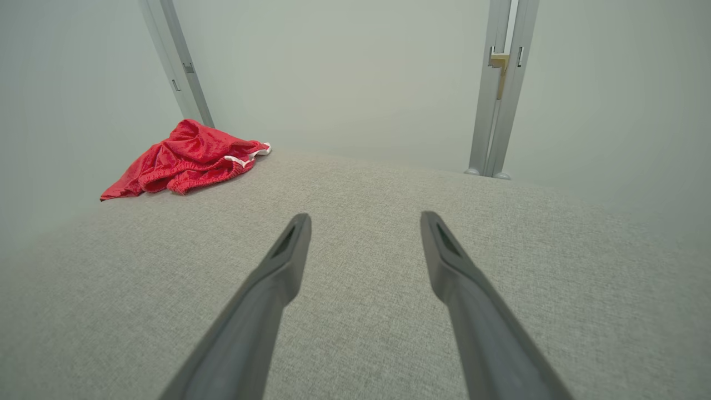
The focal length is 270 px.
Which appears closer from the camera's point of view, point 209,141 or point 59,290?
point 59,290

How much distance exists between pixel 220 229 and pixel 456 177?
29.8cm

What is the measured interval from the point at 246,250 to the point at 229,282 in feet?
0.126

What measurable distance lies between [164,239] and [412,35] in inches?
23.40

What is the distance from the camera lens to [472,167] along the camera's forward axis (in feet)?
2.177

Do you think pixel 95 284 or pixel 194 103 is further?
pixel 194 103

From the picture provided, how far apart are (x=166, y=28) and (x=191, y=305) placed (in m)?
1.034

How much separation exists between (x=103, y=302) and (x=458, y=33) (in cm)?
68.2

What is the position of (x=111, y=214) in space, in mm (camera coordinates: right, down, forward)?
(-345, 21, 379)

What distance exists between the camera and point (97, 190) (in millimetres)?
784

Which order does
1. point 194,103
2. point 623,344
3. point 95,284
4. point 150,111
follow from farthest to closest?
point 194,103, point 150,111, point 95,284, point 623,344

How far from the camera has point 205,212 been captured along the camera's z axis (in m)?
0.342

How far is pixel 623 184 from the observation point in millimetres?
522

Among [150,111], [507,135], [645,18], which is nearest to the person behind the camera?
[645,18]

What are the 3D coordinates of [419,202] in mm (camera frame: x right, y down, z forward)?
(73, 4, 310)

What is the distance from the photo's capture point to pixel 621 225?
0.256m

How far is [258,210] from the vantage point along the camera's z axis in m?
0.328

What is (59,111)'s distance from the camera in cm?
68.0

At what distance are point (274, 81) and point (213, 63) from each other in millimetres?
275

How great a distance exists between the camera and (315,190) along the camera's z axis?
356 millimetres

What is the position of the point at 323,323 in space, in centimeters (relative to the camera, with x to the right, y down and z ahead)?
(-2.2, 8.9, 19.7)

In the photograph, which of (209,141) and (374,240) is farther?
(209,141)

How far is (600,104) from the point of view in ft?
1.590
